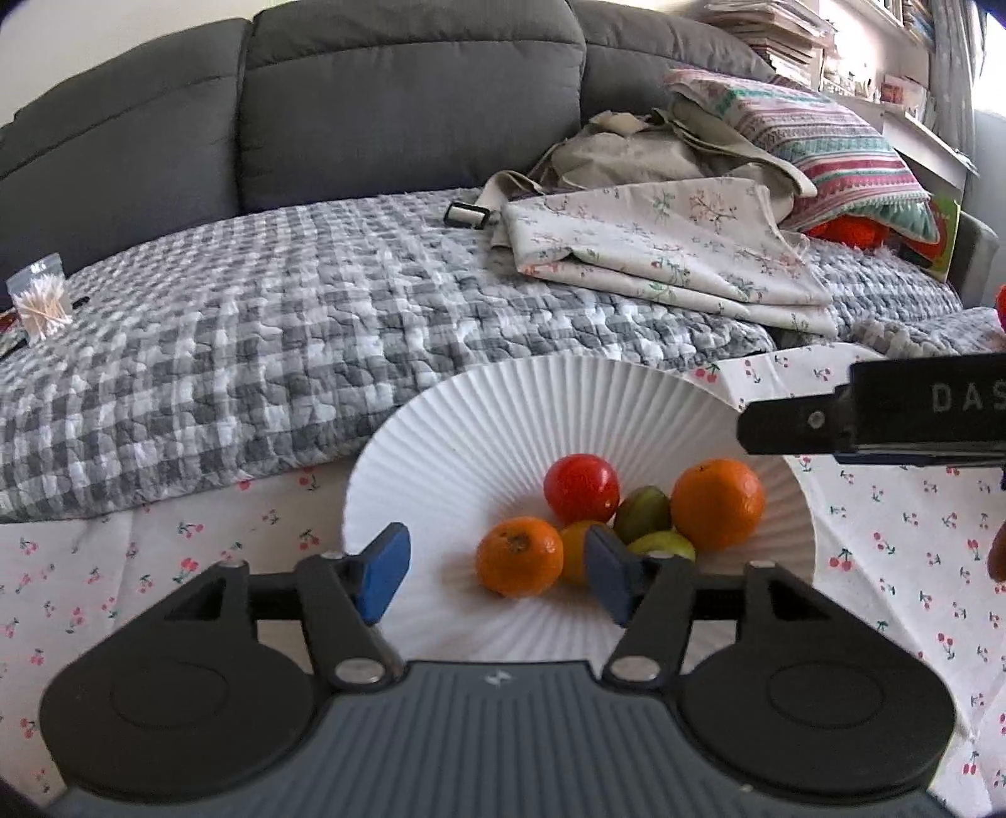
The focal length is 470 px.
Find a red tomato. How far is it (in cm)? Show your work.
Pixel: (581, 484)
Endpoints: (544, 492), (619, 486)
Apparent span = sqrt((619 - 544)^2 + (492 - 486)^2) = 75 px
Actual span ≈ 3.5 cm
Depth = focal length * actual span / apparent span = 470 * 3.5 / 75 = 21.9 cm
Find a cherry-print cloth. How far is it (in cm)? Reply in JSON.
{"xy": [888, 521], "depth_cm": 21.2}
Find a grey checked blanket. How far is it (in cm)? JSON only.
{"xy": [256, 345], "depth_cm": 26.3}
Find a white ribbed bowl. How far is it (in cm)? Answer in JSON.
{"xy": [463, 458], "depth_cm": 23.7}
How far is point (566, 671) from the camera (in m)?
0.06
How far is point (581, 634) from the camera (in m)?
0.17
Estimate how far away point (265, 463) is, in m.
0.25
